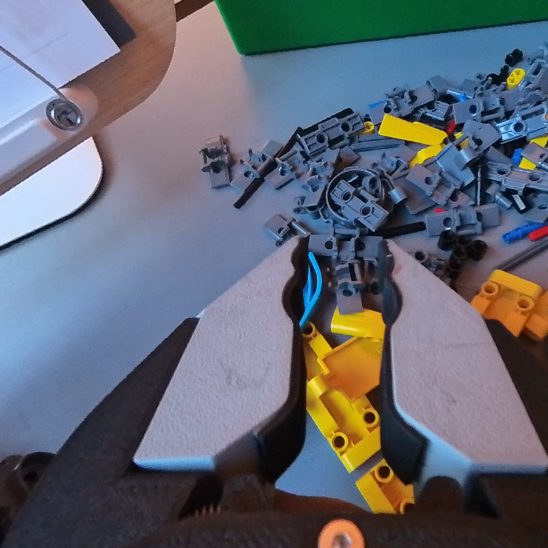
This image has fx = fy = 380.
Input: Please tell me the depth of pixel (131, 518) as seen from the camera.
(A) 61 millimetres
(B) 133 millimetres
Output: A
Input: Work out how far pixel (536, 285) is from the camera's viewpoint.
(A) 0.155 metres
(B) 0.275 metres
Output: A
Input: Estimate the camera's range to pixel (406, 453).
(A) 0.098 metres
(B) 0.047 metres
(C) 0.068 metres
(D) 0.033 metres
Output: C
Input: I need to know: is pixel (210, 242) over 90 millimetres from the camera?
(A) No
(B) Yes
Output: B
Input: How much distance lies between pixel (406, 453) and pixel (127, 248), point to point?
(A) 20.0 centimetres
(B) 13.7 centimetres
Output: A
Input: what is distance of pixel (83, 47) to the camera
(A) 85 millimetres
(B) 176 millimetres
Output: B
